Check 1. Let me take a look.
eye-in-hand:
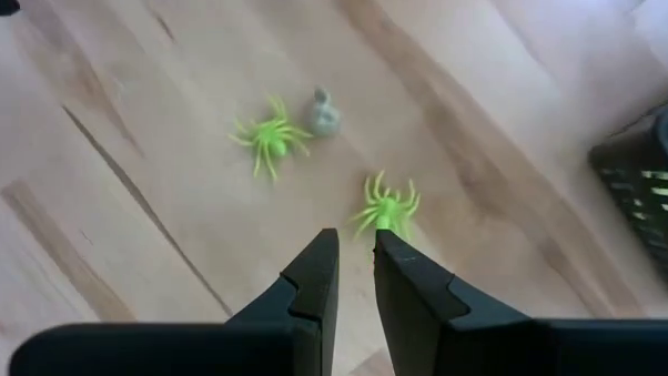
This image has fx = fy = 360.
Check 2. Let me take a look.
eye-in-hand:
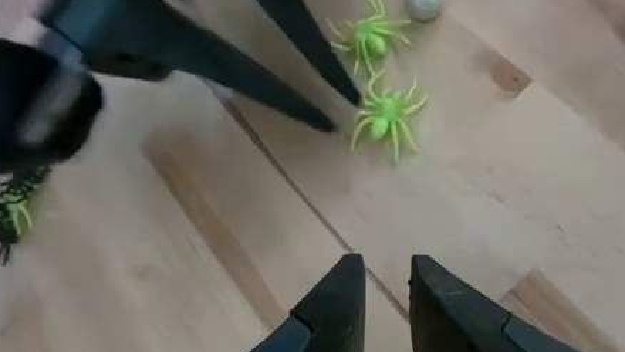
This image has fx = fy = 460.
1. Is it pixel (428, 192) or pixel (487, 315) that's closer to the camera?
pixel (487, 315)
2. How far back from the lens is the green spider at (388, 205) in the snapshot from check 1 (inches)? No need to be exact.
roughly 6 in
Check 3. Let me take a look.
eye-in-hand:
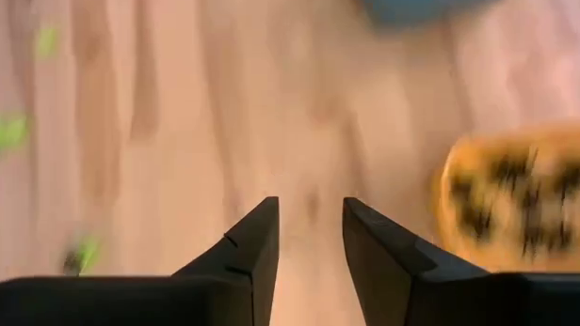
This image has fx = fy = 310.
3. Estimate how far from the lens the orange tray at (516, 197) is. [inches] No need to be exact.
roughly 9 in
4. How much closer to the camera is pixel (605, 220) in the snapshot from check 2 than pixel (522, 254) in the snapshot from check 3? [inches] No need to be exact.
4 in
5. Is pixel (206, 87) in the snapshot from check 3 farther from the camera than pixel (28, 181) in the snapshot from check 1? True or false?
true
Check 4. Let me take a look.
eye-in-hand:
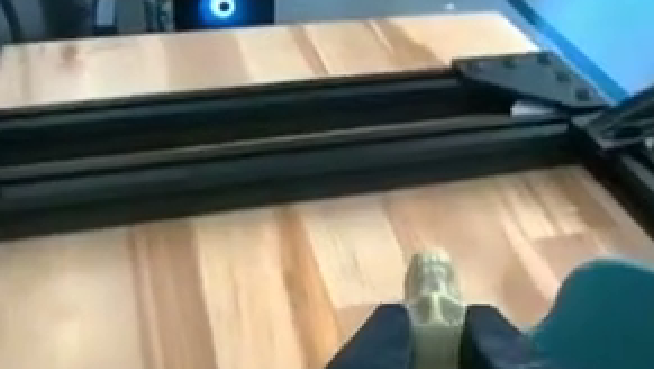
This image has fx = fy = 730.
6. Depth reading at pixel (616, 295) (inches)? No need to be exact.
roughly 8 in
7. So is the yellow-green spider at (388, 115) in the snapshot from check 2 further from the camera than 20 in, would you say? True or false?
false
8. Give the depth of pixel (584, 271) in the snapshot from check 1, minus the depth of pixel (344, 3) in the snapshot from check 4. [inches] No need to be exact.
-102 in
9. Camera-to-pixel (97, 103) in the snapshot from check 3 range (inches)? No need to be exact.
roughly 12 in
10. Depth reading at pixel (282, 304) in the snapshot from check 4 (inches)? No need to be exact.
roughly 10 in
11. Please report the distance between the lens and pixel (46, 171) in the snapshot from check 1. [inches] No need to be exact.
roughly 6 in
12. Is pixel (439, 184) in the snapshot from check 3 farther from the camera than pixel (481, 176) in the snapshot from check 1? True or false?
true
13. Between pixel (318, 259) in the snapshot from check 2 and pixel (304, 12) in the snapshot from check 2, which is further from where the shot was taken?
pixel (318, 259) in the snapshot from check 2
